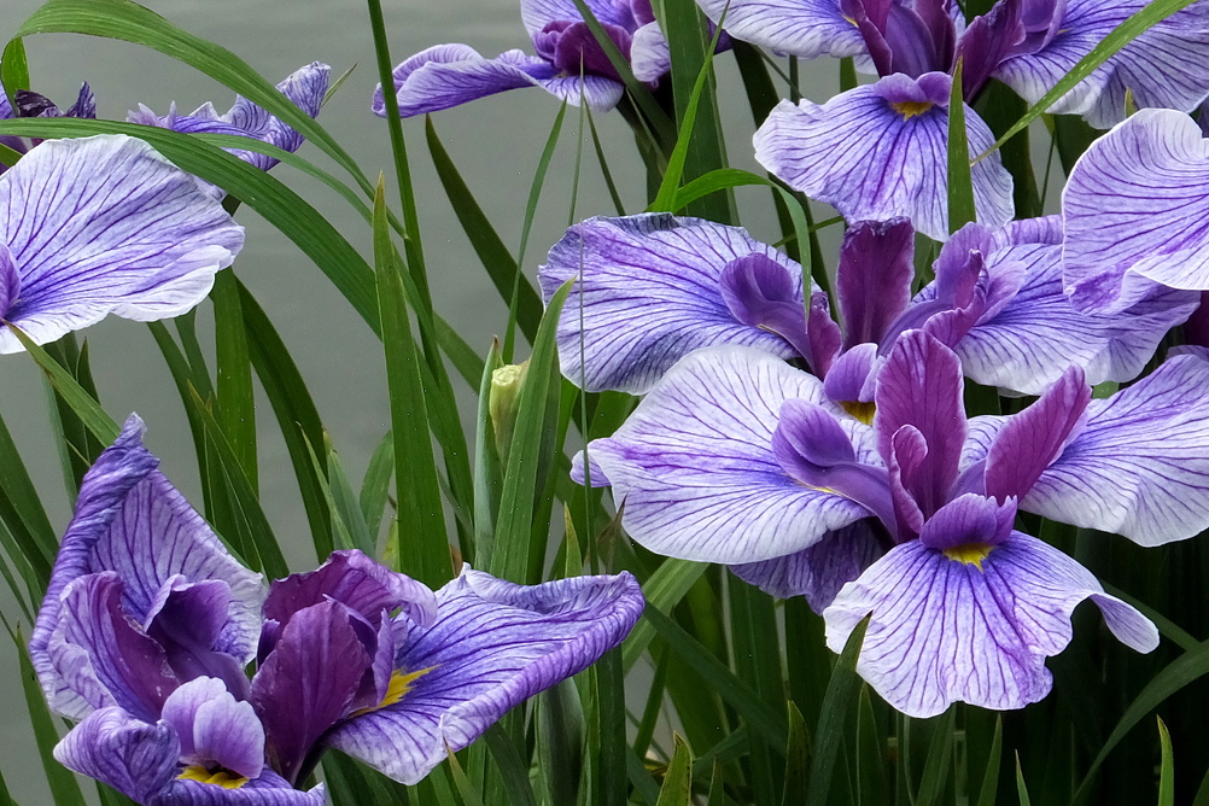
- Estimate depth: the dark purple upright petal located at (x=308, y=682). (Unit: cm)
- 40.9 cm.
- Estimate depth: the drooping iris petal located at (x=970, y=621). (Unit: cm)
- 45.7 cm.
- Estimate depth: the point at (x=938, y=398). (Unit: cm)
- 48.0 cm.
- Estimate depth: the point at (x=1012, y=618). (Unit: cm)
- 45.6 cm.
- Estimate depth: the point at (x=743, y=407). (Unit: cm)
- 49.7 cm.
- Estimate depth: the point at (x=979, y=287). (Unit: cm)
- 52.6 cm.
